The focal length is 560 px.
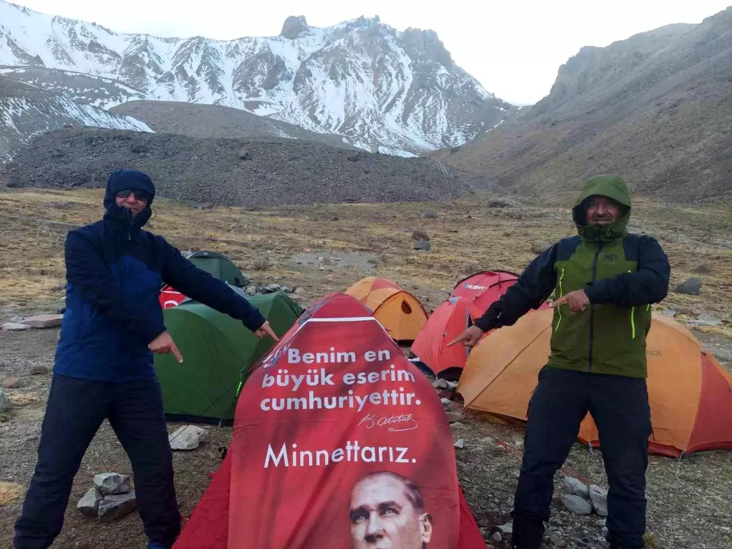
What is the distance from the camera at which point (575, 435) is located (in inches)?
126

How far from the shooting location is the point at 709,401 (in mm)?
5121

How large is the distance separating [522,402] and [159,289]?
152 inches

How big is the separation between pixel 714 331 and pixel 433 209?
26231 mm

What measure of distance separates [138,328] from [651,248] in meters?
2.79

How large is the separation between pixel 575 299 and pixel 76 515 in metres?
3.58

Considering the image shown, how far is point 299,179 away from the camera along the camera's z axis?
39969 millimetres

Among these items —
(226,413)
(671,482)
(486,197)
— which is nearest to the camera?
(671,482)

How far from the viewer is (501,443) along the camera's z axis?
5332 mm

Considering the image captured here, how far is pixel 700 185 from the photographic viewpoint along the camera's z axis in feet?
127

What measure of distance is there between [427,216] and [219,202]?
13.1m

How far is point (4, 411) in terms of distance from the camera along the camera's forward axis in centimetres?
557

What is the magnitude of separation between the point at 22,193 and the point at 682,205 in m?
38.8

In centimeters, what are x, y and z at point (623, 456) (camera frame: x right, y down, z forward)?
(138, 98, 302)

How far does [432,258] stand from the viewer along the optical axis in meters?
20.4

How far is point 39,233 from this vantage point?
19.9 meters

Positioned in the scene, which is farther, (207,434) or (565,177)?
(565,177)

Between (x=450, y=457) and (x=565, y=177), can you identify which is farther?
(x=565, y=177)

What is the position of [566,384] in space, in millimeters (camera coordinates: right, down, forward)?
(1142, 626, 3188)

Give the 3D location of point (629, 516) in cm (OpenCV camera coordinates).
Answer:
(142, 131, 302)

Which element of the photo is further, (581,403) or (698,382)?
(698,382)

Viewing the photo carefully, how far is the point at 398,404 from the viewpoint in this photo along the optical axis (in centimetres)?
294

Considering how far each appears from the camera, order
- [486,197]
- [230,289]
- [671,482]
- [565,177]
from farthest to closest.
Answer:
[565,177] > [486,197] > [671,482] > [230,289]
